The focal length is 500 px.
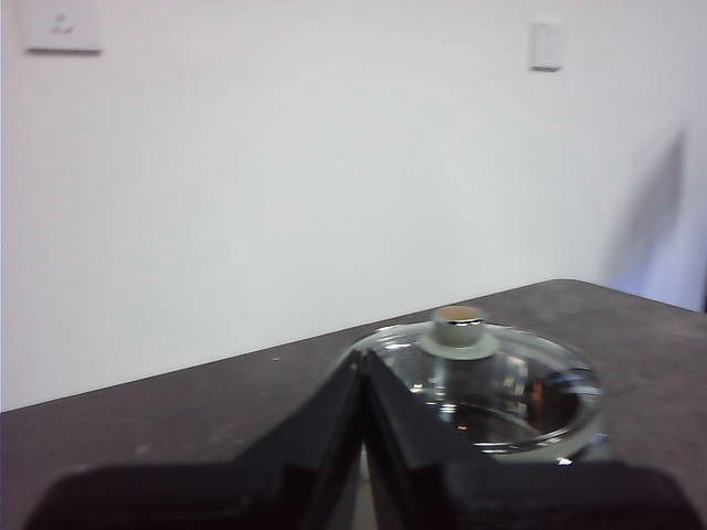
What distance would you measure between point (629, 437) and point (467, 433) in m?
0.21

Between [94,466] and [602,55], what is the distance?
119.7 cm

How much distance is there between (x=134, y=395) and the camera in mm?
717

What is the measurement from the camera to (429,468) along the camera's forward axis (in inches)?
2.52

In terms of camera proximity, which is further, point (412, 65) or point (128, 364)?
point (412, 65)

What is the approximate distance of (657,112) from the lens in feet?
4.05

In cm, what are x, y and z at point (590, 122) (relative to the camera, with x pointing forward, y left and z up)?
(113.0, -51.2, 32.2)

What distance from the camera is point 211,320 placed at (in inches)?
31.88

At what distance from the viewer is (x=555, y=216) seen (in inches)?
45.27

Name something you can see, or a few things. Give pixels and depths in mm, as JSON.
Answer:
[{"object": "lid", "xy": [486, 381], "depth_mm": 511}]

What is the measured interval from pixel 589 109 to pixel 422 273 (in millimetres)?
540

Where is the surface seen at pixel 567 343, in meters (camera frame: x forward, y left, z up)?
(0.844, -0.344, -0.131)

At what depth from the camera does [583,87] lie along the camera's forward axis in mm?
1095

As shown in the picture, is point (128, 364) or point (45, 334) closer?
point (45, 334)

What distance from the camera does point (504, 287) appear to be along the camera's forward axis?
1.13 metres

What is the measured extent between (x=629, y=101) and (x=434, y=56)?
0.56 meters

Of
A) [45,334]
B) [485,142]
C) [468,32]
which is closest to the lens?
[45,334]

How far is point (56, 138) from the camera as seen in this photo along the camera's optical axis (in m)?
0.66
